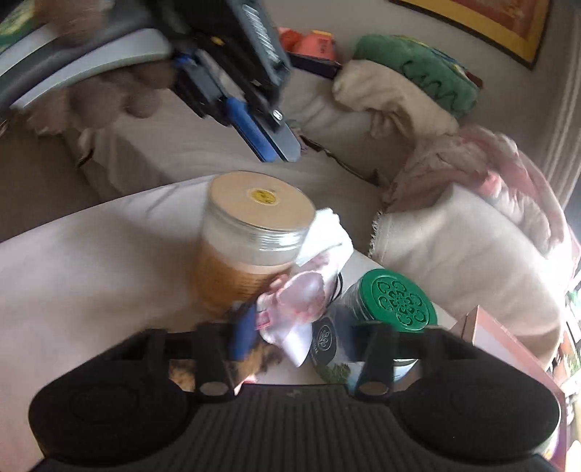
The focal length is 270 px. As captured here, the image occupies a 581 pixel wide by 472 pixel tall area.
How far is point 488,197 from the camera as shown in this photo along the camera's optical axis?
1.215ft

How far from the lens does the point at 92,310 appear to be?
0.528 ft

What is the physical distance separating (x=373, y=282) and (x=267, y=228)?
0.080m

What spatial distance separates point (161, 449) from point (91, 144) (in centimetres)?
105.8

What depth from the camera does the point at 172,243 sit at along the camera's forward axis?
0.249m

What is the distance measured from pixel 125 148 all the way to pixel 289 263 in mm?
681

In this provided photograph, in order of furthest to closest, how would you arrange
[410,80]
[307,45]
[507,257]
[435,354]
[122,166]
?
[307,45] → [410,80] → [122,166] → [507,257] → [435,354]

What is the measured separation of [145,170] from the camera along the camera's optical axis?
0.567 m

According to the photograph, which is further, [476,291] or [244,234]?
[476,291]

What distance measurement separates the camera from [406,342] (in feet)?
0.263

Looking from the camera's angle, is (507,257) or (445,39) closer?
(507,257)

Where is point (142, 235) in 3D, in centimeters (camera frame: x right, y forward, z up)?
(-15.1, 24.2, 0.9)

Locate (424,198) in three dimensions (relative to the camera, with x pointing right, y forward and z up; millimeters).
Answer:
(279, 527, 101)

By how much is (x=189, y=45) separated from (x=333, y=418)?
175mm

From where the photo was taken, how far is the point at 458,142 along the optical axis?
49.1 cm

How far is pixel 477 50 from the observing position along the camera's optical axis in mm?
688

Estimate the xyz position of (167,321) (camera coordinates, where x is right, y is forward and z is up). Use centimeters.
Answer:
(-9.5, 18.4, -5.8)

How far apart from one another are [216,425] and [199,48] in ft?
0.563

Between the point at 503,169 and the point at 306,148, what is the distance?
1.995ft

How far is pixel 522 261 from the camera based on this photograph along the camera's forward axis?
0.245 meters

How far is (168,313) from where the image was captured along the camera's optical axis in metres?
0.189

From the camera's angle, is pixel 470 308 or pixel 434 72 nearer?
pixel 470 308

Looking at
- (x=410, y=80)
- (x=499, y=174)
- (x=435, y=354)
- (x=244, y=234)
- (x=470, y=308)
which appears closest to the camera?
(x=435, y=354)
